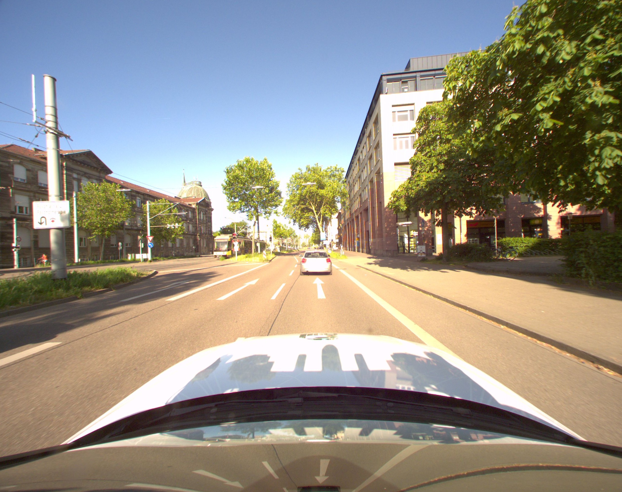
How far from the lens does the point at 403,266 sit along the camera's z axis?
15028mm

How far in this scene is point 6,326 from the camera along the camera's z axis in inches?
190

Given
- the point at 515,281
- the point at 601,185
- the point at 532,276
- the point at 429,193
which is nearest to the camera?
the point at 601,185

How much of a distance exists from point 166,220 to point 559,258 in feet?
182

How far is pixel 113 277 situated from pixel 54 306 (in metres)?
3.17

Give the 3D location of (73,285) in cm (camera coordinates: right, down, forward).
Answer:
(-818, 136, 786)

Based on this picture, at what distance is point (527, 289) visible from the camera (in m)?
6.67

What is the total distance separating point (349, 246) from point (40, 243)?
58.0m

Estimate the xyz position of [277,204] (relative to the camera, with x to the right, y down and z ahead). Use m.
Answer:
(-5.08, -5.25, 30.77)

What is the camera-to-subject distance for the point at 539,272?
29.0 feet

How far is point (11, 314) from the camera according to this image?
5.61 m

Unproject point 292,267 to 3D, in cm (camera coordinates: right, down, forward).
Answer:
(-181, 176, 1829)

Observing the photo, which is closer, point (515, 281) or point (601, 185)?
point (601, 185)

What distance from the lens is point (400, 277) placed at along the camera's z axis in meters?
10.6

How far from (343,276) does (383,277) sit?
2.01 metres

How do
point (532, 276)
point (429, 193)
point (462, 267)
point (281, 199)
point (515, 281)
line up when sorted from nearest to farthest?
point (515, 281) → point (532, 276) → point (462, 267) → point (429, 193) → point (281, 199)

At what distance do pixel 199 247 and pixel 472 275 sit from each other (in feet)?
265

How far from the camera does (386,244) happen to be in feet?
86.2

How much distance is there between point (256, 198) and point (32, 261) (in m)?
33.8

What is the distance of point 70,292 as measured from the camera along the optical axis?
7.30m

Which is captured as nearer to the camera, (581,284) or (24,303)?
(24,303)

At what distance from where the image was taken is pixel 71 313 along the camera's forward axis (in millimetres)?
5753

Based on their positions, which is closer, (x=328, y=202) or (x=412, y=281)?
(x=412, y=281)
